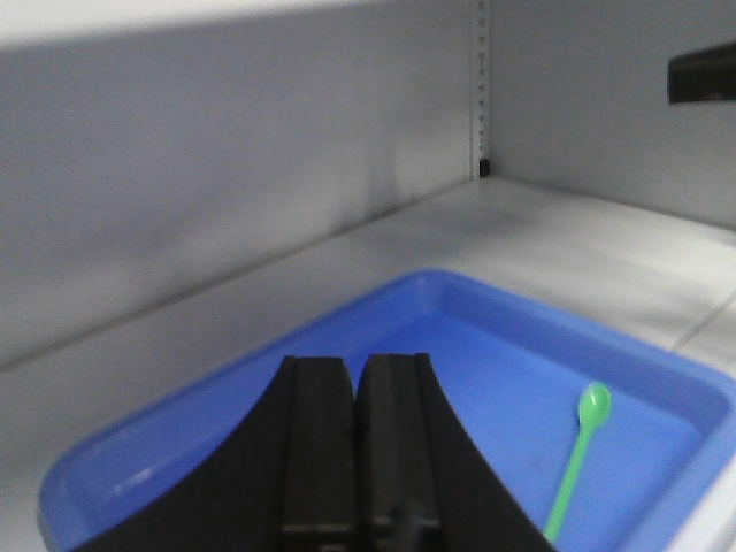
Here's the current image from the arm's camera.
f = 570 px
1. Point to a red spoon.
Not visible.
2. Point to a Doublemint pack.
Not in the image.
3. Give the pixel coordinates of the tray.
[483, 304]
